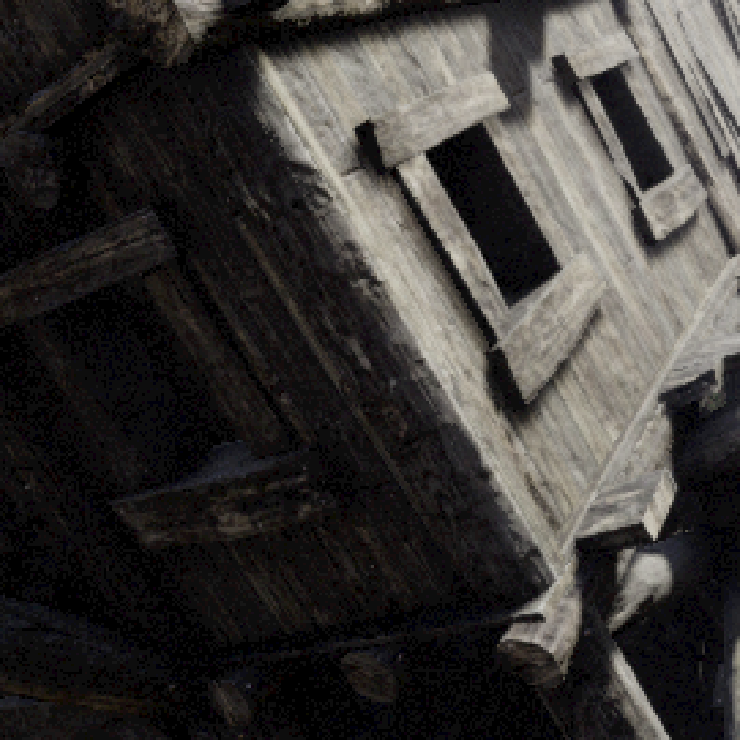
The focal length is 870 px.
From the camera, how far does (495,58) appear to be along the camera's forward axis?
517cm

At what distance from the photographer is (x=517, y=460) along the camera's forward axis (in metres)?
4.00

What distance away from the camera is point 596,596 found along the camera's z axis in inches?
155

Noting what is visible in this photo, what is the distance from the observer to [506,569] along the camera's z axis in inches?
148

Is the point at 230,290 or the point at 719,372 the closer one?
the point at 230,290

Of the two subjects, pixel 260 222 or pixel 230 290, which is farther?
pixel 230 290

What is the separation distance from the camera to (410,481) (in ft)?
12.6

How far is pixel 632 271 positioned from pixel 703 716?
556cm

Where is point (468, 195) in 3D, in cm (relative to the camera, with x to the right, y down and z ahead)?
(58, -97, 494)

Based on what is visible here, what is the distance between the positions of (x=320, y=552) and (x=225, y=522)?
484 millimetres

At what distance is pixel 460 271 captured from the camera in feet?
13.4

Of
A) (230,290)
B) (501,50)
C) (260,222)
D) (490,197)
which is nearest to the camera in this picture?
(260,222)

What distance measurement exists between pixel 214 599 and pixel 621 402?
248 cm

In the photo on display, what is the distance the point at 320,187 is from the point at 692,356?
297 cm

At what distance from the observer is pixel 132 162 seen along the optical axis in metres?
3.93

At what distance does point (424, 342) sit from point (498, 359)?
0.52 meters

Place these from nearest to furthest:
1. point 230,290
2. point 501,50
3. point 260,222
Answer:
point 260,222 < point 230,290 < point 501,50

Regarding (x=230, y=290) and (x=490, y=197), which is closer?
(x=230, y=290)

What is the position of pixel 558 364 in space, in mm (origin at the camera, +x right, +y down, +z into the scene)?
(977, -25, 4387)

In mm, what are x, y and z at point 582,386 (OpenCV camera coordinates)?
(1172, 92, 4639)

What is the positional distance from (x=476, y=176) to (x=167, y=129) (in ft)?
5.82

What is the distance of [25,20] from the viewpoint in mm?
3901

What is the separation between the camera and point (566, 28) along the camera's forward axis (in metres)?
6.14
